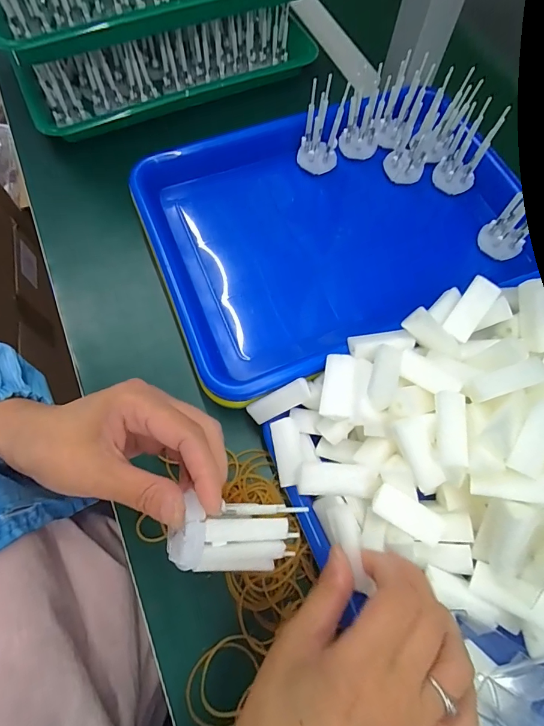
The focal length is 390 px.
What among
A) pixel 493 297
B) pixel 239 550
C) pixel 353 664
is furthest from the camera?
pixel 493 297

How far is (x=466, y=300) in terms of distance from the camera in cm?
27.9

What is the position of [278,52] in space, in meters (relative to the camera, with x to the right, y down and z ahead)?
(0.007, -0.365, 0.459)

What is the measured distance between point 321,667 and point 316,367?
175mm

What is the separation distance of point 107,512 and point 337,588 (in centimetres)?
21.5

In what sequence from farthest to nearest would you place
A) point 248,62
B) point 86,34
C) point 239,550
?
point 248,62
point 86,34
point 239,550

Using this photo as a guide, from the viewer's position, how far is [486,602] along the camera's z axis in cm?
24.3

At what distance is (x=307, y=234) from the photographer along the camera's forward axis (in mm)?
437

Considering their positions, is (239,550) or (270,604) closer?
(239,550)

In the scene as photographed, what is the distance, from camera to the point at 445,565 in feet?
0.85

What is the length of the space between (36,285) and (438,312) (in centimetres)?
65.7

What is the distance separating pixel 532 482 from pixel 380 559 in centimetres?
10.2

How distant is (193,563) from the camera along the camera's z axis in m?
0.20

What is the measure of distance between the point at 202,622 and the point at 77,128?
0.47m

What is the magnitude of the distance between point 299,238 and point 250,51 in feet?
0.76

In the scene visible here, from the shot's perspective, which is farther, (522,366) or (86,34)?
(86,34)

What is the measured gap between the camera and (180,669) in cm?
25.8

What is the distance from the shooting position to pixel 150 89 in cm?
43.1

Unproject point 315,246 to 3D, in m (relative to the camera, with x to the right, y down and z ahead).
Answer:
(0.049, -0.132, 0.443)

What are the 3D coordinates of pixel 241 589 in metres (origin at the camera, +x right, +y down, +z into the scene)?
(-0.021, 0.157, 0.272)

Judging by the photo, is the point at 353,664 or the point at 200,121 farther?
the point at 200,121

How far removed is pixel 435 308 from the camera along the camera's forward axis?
0.29 m

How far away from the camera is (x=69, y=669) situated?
0.706ft
